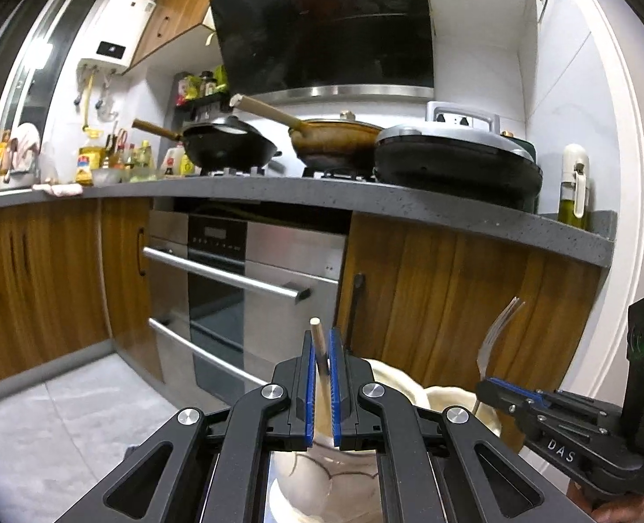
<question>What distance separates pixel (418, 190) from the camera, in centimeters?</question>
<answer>34.7 cm.</answer>
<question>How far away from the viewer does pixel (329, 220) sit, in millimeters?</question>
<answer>469 mm.</answer>
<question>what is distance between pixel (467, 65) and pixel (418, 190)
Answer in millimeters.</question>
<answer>857 mm.</answer>
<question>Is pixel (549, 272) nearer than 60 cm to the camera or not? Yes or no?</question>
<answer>Yes.</answer>
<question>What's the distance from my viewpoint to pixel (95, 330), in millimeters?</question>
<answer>877 mm.</answer>
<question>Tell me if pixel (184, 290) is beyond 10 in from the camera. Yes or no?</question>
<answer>Yes.</answer>
